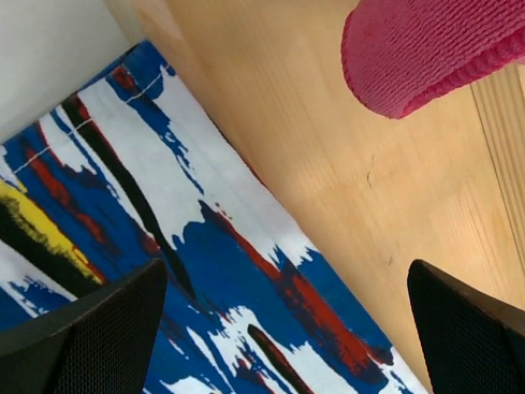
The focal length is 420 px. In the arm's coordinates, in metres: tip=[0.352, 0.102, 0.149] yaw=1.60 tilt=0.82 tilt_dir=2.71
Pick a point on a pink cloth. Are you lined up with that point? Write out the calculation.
Pink cloth: pixel (438, 25)
Spot straight below the gripper: (214, 230)
Gap right in the picture ≈ 0.020 m
Gap up in the picture ≈ 0.073 m
Picture right, in the arm's axes = (cos(yaw), sin(yaw)) = (cos(1.60), sin(1.60)) = (-0.029, 1.000)
Picture up, in the arm's axes = (-sin(yaw), cos(yaw)) = (-1.000, -0.029)
Move = gap right × picture right + gap up × picture up = 0.020 × (-0.029, 1.000) + 0.073 × (-1.000, -0.029) = (-0.074, 0.018) m
Goal = tip + move = (0.352, 0.102) + (-0.074, 0.018) = (0.278, 0.120) m
Length of the move = √((-0.074)² + 0.018²) = 0.076 m
Lined up (within 0.02 m)? 0.076 ≥ 0.02, so no
